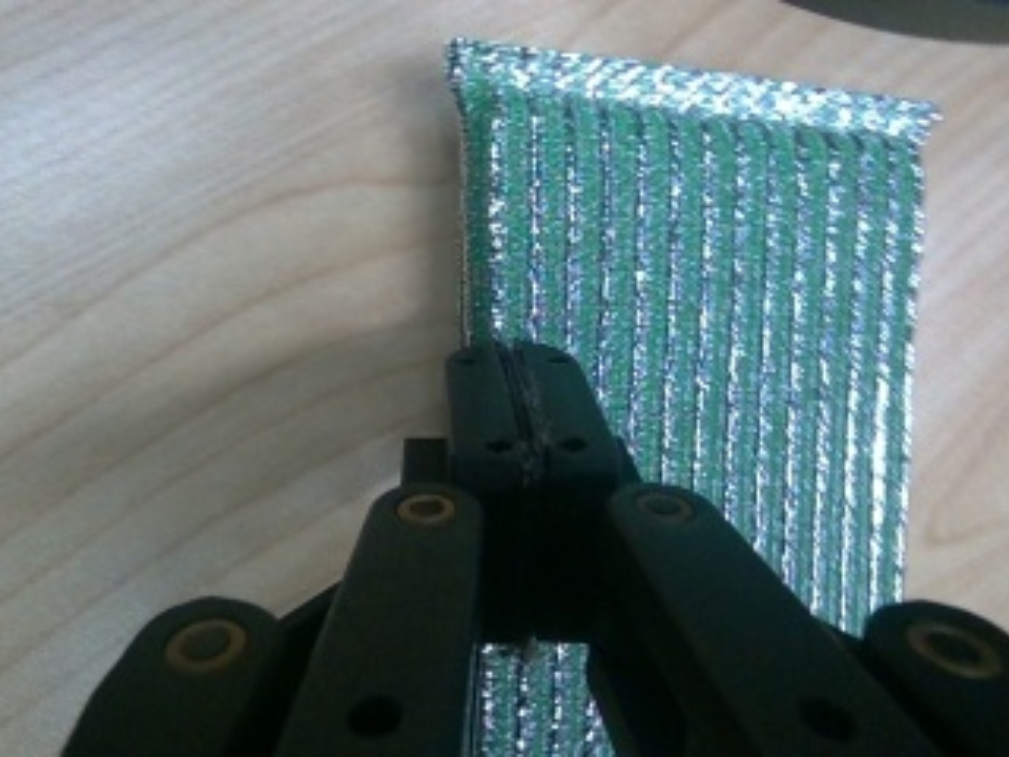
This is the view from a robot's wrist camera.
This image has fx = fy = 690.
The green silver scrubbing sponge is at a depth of 5.1 inches.
